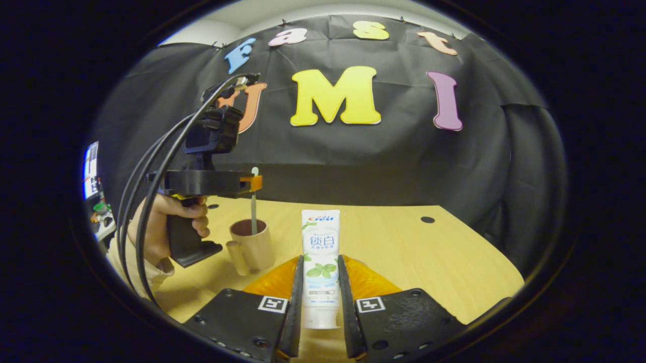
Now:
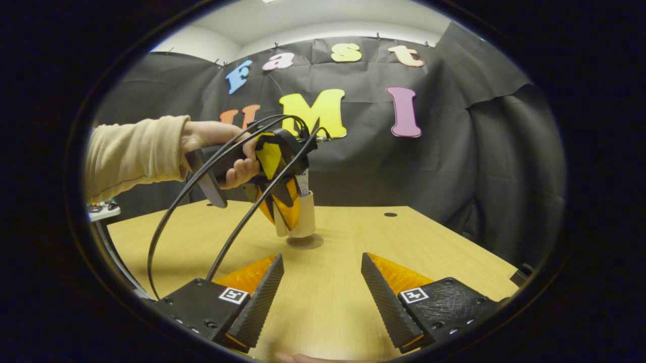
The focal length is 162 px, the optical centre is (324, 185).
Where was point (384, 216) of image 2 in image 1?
[424, 223]
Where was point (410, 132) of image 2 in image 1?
[451, 125]
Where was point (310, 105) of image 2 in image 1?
[332, 82]
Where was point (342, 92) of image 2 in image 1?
[373, 70]
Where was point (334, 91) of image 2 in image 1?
[363, 68]
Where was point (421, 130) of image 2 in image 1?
[462, 123]
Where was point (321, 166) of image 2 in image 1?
[350, 159]
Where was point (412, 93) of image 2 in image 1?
[452, 81]
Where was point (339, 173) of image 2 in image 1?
[372, 168]
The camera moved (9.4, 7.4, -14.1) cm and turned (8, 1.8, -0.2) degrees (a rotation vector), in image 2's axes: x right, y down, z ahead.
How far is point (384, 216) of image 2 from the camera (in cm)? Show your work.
Same point in image 1: (424, 223)
Lens distortion: too large to triangulate
Depth by eye ≈ 58.7 cm
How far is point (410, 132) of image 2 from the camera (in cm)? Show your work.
Same point in image 1: (451, 125)
Lens distortion: too large to triangulate
Depth by eye ≈ 63.3 cm
